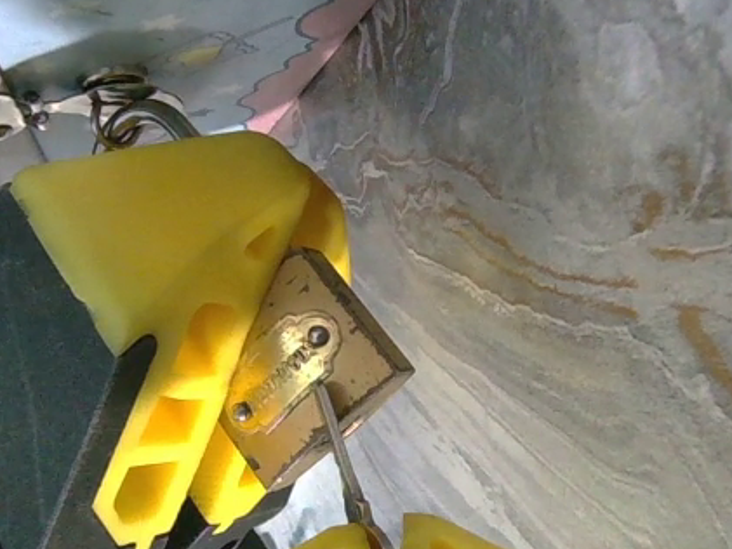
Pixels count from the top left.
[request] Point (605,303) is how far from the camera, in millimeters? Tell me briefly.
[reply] The range from the camera to point (605,303) is 78mm.
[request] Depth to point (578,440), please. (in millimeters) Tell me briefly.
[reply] The camera is separated from point (578,440) by 90mm.
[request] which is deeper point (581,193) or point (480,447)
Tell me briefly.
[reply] Of point (581,193) and point (480,447), the more remote from the camera is point (480,447).
